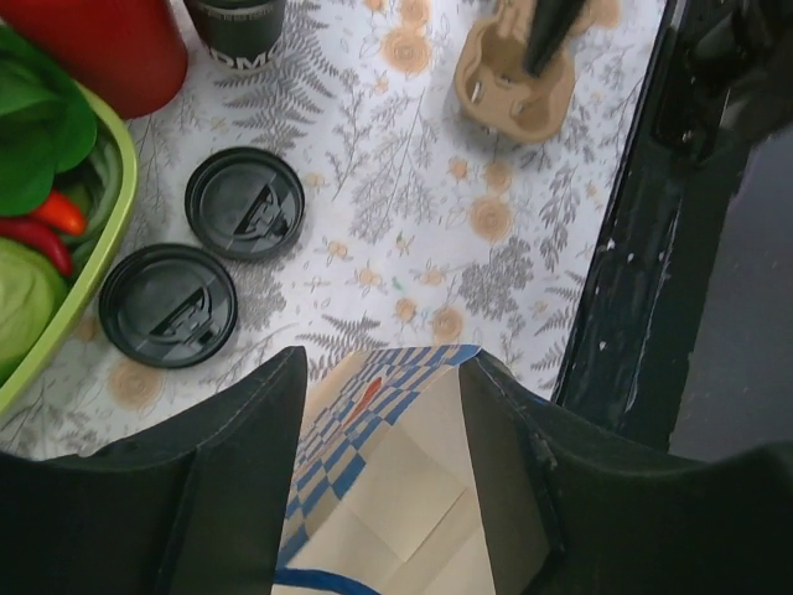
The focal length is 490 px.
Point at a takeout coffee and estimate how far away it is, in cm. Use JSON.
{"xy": [236, 35], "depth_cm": 34.4}
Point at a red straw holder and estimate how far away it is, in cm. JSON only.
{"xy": [105, 50], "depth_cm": 30.5}
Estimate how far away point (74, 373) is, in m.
0.36
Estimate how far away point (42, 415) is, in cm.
35.4
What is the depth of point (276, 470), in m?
0.12
